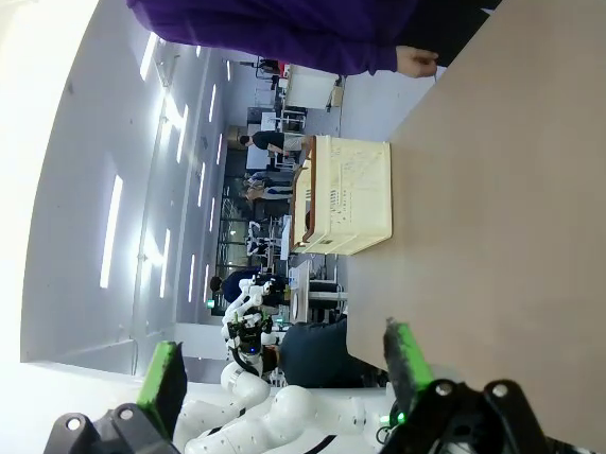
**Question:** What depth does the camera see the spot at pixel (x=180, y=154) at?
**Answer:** The spot at pixel (x=180, y=154) sits about 4636 mm away.

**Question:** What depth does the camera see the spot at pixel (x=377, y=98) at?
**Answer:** The spot at pixel (x=377, y=98) sits about 3407 mm away.

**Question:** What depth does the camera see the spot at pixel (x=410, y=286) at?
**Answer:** The spot at pixel (x=410, y=286) sits about 798 mm away.

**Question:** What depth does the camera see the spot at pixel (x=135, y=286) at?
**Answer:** The spot at pixel (x=135, y=286) sits about 3648 mm away.

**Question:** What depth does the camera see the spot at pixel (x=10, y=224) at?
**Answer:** The spot at pixel (x=10, y=224) sits about 1754 mm away.

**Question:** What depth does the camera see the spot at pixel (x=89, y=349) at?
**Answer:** The spot at pixel (x=89, y=349) sits about 2571 mm away.

